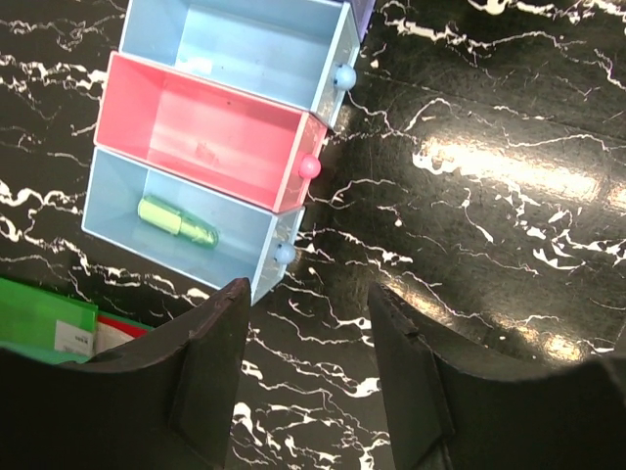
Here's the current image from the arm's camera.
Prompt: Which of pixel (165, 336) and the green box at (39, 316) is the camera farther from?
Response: the green box at (39, 316)

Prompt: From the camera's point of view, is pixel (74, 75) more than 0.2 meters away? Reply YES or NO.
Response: YES

